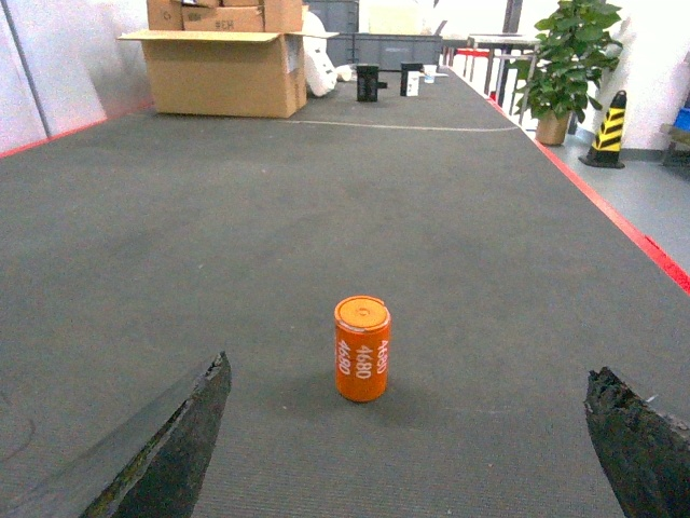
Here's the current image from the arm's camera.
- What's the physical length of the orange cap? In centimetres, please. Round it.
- around 9 centimeters
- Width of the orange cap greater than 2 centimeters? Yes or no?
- yes
